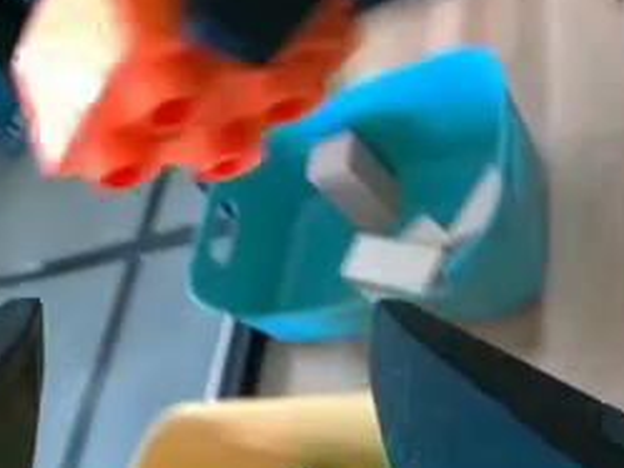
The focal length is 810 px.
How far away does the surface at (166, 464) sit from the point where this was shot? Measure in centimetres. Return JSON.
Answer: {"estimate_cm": 46.2}
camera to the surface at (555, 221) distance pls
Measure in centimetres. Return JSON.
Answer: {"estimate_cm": 48.9}
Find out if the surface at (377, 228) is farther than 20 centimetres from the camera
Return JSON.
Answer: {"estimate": true}
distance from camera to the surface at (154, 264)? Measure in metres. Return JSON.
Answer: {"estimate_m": 2.297}
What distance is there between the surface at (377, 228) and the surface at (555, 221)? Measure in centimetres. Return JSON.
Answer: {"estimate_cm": 11.2}
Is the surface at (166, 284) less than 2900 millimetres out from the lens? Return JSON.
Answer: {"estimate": true}
